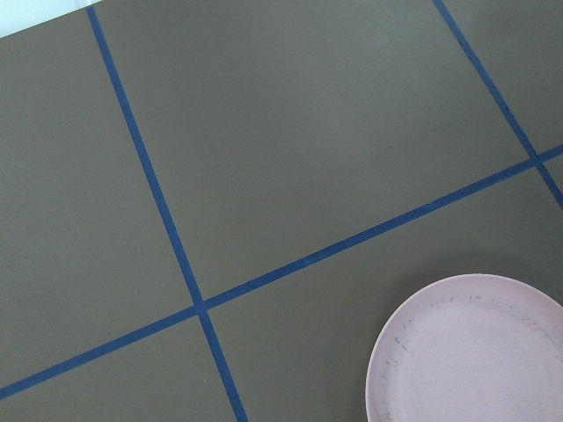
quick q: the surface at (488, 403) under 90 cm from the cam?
yep
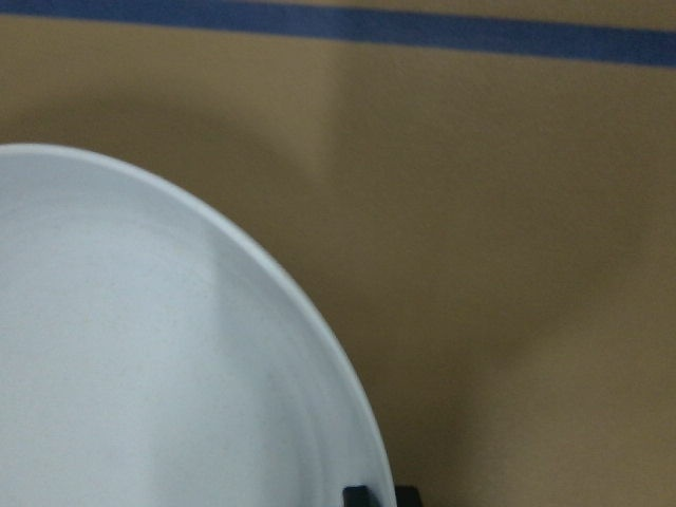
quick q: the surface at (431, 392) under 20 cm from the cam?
yep
